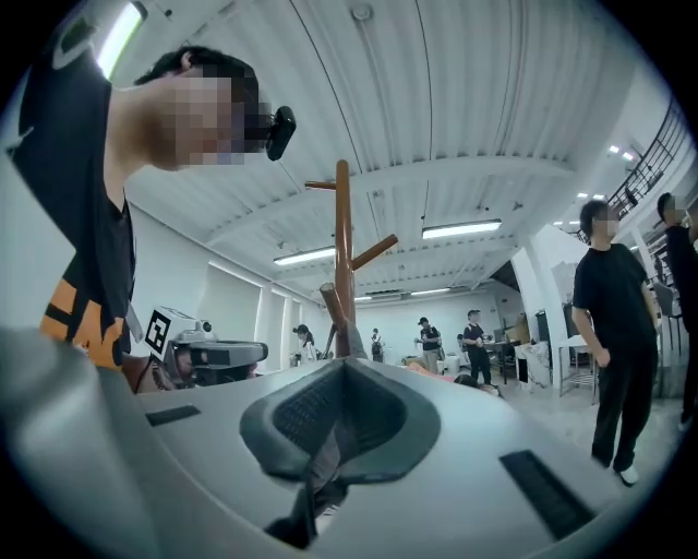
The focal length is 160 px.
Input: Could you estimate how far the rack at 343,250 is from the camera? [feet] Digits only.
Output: 0.9
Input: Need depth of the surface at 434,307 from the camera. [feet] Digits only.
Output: 15.5
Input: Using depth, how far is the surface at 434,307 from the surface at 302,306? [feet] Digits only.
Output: 13.5
